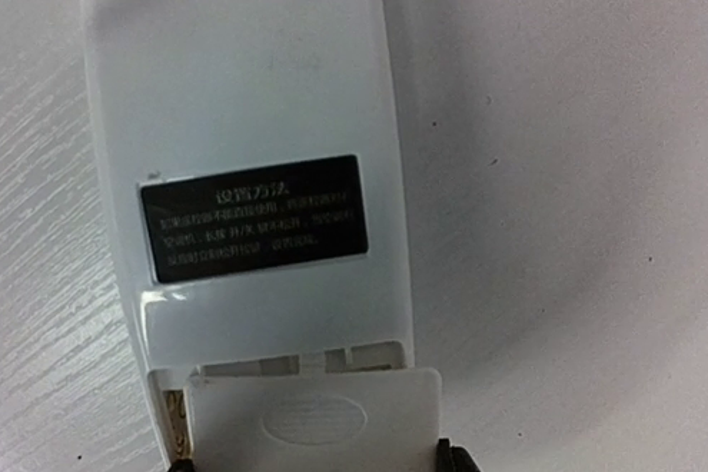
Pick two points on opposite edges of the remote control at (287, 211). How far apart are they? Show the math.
Real size ≈ 5.1 cm
Edges: (112, 238), (403, 194)
Size in the image = √((403 - 112)² + (238 - 194)²) = 294 px
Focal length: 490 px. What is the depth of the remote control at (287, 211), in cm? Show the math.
Distance from the camera = focal length × real size / size in the image = 490 × 5.1 / 294 = 8.5 cm
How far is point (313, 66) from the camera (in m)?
0.08
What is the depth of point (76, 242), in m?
0.10
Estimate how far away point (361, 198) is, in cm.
8.3
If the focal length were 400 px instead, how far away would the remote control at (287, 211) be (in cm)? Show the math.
Distance from the camera = focal length × real size / size in the image = 400 × 5.1 / 294 = 6.9 cm
